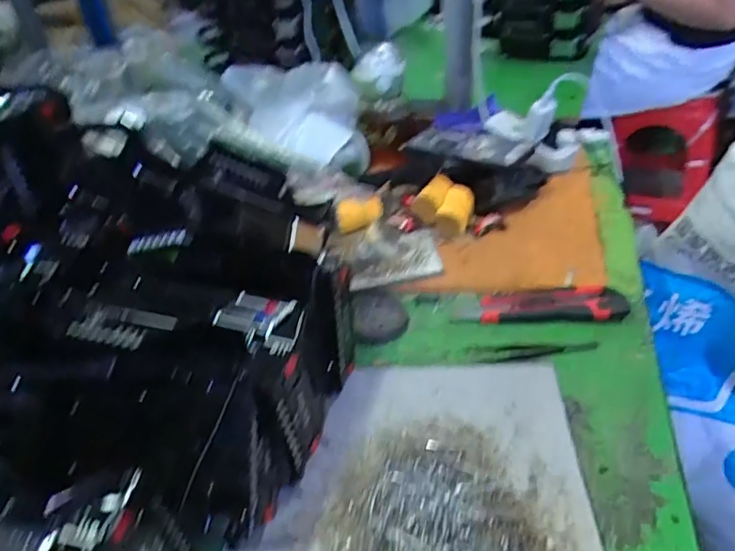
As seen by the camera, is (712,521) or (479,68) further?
(479,68)

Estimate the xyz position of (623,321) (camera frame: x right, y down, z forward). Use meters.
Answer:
(0.250, 0.044, 0.539)

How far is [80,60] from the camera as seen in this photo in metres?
0.929

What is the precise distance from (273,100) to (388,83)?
188 millimetres

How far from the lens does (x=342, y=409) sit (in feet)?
1.574

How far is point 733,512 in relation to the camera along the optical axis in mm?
876

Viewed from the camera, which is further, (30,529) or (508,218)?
(508,218)

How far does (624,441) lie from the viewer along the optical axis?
17.22 inches

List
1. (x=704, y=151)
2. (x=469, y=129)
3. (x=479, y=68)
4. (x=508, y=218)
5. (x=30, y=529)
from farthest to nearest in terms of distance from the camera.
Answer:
(x=704, y=151) → (x=479, y=68) → (x=469, y=129) → (x=508, y=218) → (x=30, y=529)

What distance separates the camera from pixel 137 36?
1.785 m

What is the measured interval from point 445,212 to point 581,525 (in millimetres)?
424

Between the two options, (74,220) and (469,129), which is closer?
(74,220)

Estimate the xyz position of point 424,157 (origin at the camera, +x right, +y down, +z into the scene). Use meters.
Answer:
(0.077, -0.161, 0.752)

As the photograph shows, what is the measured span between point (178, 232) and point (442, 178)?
0.347m

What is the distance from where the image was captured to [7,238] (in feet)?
1.694

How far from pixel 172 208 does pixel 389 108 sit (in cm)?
44.9

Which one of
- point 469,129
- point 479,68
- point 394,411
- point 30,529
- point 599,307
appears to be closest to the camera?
point 30,529

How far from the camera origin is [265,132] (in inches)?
33.72

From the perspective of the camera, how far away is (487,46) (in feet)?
4.644

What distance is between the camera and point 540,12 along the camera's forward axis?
4.168ft

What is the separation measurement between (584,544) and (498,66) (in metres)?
1.227

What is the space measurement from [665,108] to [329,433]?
1.818 meters

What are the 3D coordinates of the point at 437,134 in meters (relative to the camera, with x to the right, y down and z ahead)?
(0.104, -0.208, 0.815)
